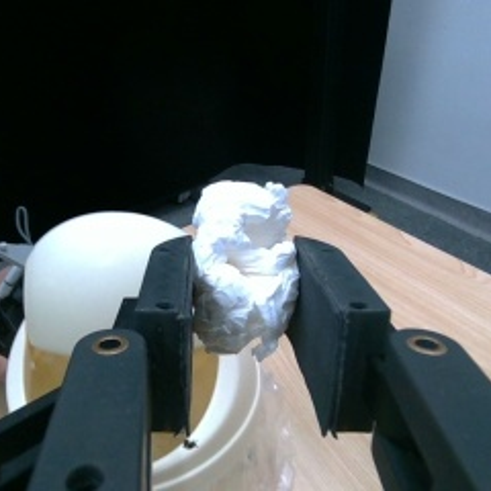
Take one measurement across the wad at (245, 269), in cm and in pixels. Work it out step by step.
Real size: about 3.8 cm
Edges: (245, 183), (245, 346)
Apparent size = 346 - 183 = 163 px
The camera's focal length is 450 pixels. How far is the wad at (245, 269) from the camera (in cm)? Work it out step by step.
Depth = focal length * real size / apparent size = 450 * 3.8 / 163 = 10.5 cm
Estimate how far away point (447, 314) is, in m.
0.442
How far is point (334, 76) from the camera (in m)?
1.513
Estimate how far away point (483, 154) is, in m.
1.479
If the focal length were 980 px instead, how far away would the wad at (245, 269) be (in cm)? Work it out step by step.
Depth = focal length * real size / apparent size = 980 * 3.8 / 163 = 22.8 cm
